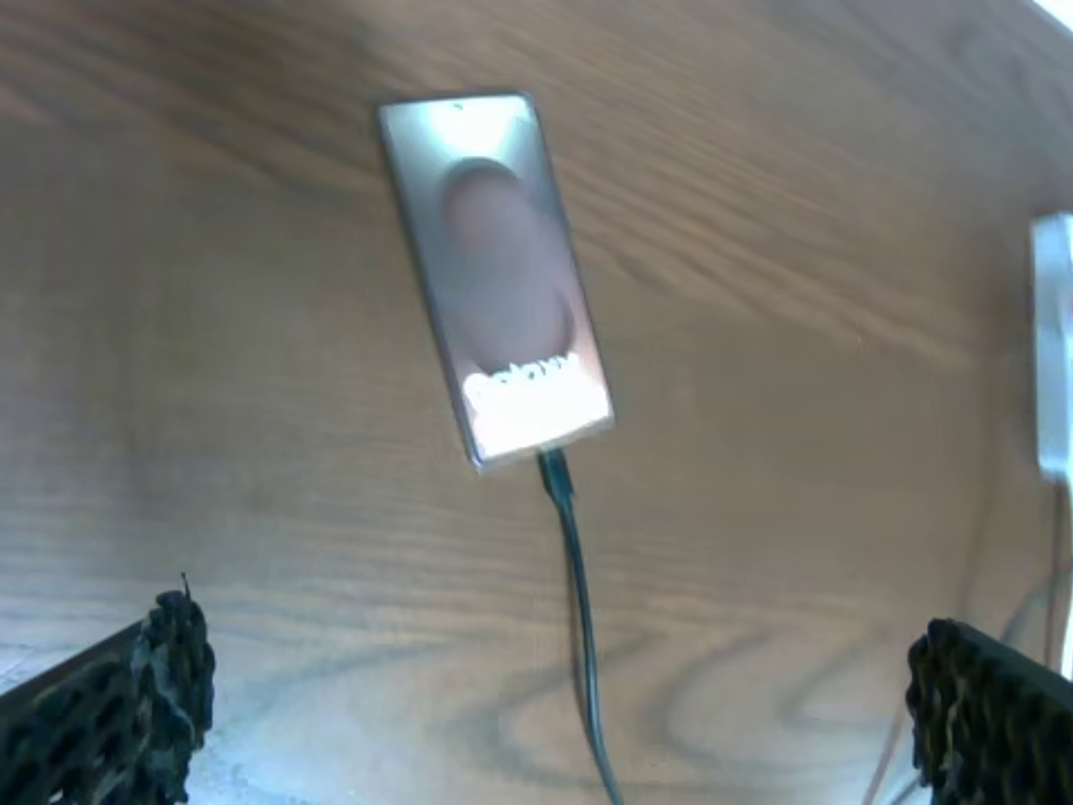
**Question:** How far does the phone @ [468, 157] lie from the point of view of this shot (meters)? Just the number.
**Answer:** 0.326

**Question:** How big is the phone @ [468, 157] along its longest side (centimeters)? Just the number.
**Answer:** 16.2

